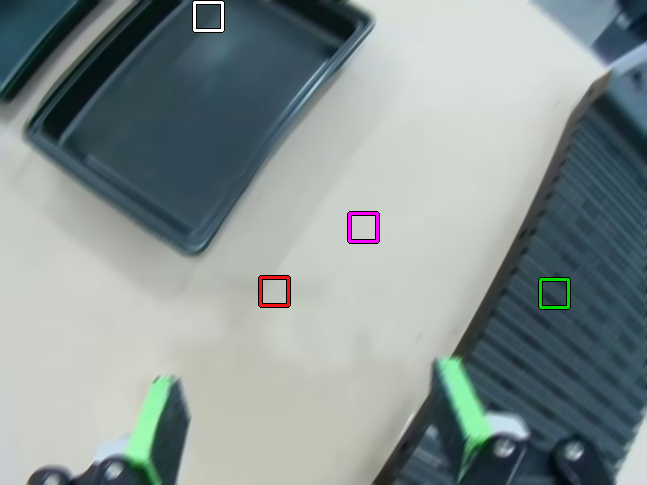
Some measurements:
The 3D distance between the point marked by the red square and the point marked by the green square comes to 7.1 inches.
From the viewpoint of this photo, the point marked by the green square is 10.2 inches away.
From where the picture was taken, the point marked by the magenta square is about 10.3 inches away.
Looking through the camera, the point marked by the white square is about 10.6 inches away.
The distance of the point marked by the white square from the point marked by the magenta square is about 7.2 inches.
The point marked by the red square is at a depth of 9.7 inches.
